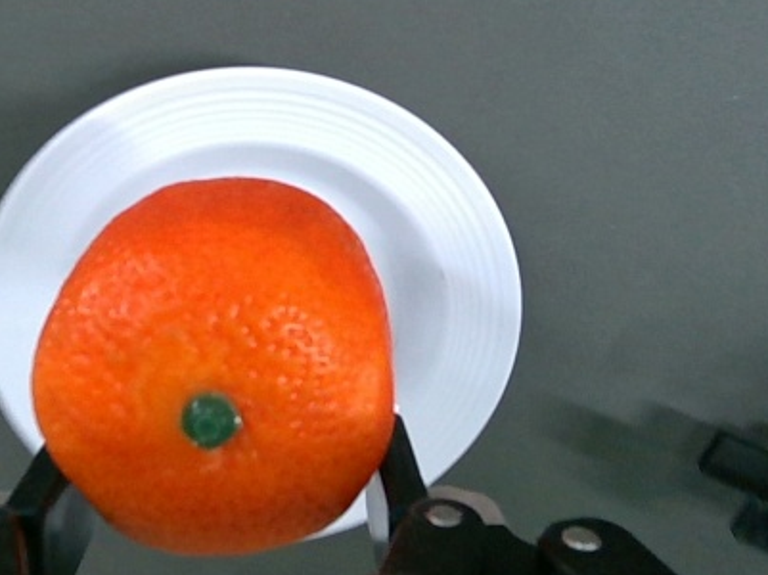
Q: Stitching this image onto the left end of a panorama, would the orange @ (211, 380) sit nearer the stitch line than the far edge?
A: No
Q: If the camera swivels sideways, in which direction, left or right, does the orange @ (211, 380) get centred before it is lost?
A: Left
